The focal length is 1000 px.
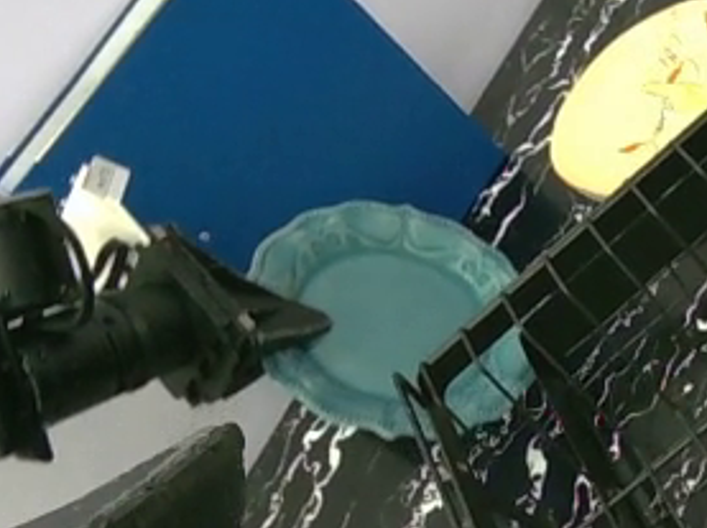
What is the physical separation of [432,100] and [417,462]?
1.017 feet

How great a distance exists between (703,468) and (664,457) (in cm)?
2.4

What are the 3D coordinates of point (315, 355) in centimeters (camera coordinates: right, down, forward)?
(-2.4, 6.2, 68.0)

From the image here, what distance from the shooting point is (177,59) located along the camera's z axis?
0.762m

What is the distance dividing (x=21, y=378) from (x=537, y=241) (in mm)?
436

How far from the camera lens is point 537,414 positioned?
2.315 ft

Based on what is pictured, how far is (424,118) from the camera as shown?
86.8cm

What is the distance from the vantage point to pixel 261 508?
34.76 inches

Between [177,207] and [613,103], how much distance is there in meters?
0.355

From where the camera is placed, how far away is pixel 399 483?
771 millimetres

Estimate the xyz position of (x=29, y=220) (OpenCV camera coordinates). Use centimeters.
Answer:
(-15.7, -2.0, 53.0)

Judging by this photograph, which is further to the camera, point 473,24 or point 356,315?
point 473,24

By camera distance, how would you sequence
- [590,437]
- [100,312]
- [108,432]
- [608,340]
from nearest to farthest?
[100,312], [590,437], [608,340], [108,432]

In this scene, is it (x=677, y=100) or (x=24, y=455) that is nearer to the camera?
(x=24, y=455)

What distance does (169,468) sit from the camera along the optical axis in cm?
12.9

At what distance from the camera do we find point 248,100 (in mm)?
794

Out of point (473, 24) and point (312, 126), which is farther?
point (473, 24)

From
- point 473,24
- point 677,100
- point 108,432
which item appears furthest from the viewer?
point 473,24

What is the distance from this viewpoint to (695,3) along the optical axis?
79.4cm

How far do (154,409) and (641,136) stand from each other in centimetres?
47.2

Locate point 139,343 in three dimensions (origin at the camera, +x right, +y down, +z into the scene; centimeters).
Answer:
(-11.4, 4.4, 57.1)

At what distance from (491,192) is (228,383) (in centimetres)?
38.4

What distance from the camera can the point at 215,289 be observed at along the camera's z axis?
60.6cm
